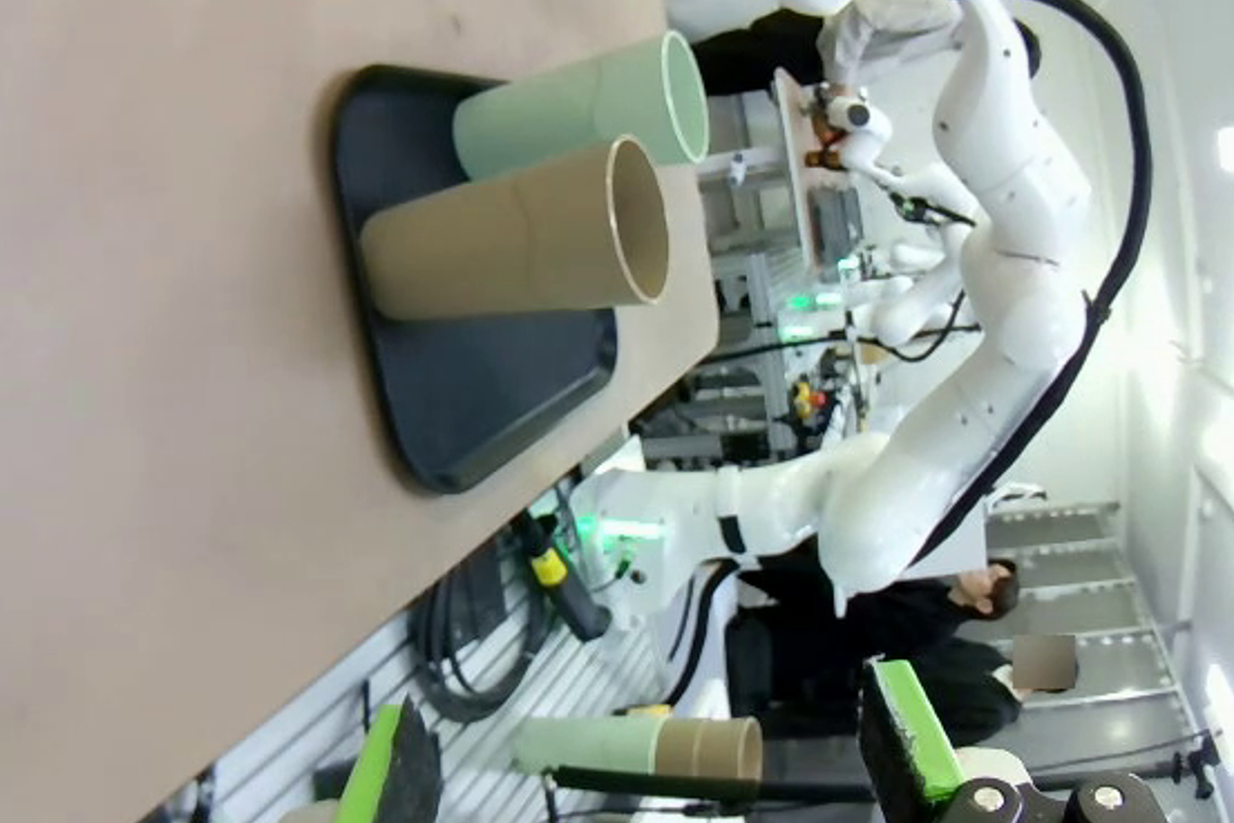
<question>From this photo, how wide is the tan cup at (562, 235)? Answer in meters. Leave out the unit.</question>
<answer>0.070</answer>
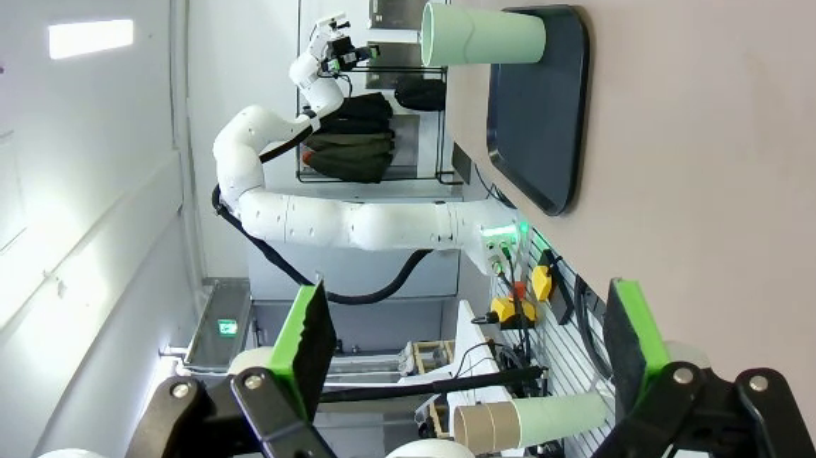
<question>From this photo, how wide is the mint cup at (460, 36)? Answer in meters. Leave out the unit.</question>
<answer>0.069</answer>
